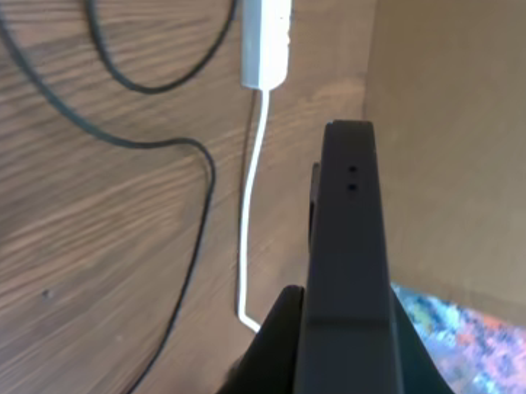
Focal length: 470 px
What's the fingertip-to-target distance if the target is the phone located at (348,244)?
21 mm
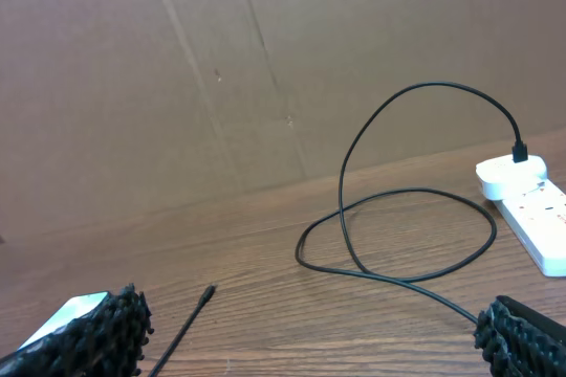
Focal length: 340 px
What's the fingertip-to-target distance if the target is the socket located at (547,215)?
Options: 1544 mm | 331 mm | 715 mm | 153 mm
331 mm
